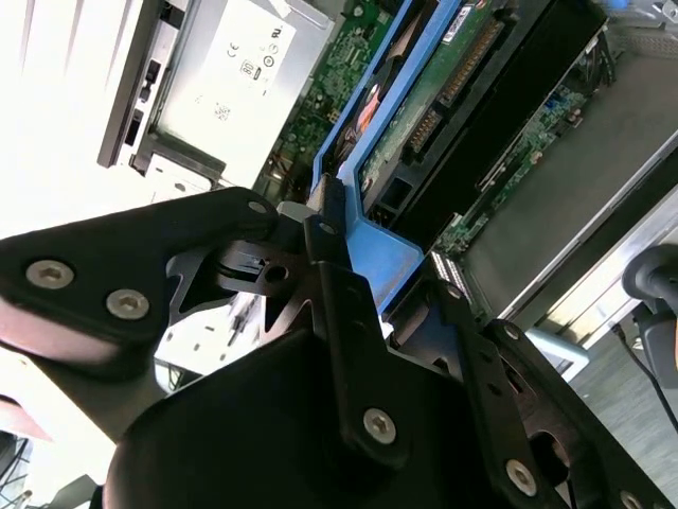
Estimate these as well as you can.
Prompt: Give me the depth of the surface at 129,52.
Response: 24.9 centimeters

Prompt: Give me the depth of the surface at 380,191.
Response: 13.8 centimeters

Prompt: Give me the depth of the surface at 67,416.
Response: 6.5 centimeters

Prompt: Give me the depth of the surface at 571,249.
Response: 32.4 centimeters

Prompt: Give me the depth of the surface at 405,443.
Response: 6.6 centimeters

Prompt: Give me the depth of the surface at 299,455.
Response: 6.3 centimeters

